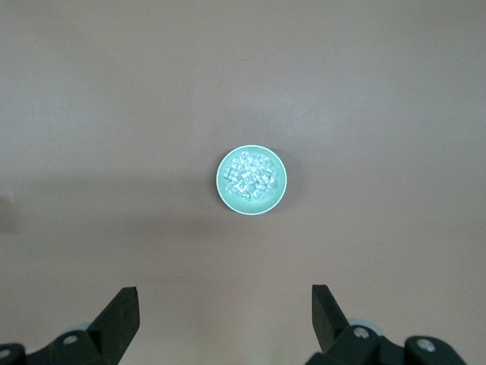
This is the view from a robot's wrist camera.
What's the along-axis gap between the gripper tips and the bowl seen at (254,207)?

0.424 m.

Could you work out how far sideways the hand must move to line up with the bowl?

0.033 m right.

